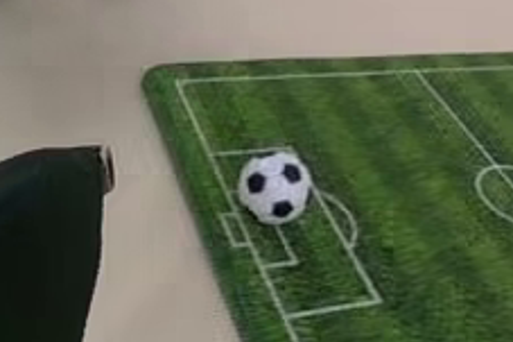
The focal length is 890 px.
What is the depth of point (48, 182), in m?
0.085
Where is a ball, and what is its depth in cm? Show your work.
Location: (274, 182)
Endpoints: (238, 197), (311, 181)
Apparent span = √((311 - 238)² + (197 - 181)²) = 75 px
Physical span ≈ 2.3 cm
Depth = focal length · physical span / apparent span = 890 · 2.3 / 75 = 27.3 cm
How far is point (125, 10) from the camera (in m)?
0.383
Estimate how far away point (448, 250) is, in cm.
28.4
